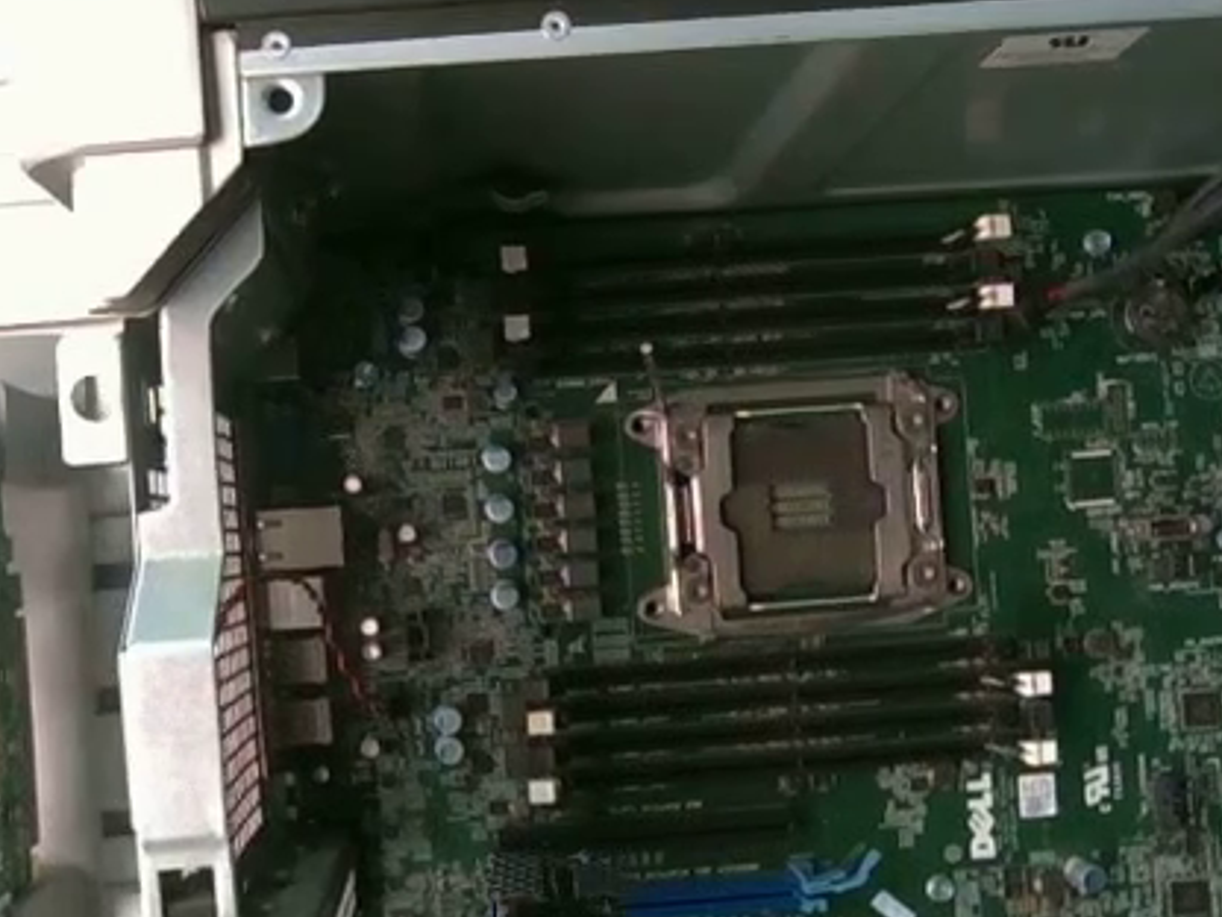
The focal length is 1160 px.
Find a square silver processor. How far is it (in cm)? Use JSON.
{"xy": [800, 486], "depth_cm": 35.1}
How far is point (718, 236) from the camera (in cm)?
35.3
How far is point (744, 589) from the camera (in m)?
0.351
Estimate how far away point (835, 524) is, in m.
0.351
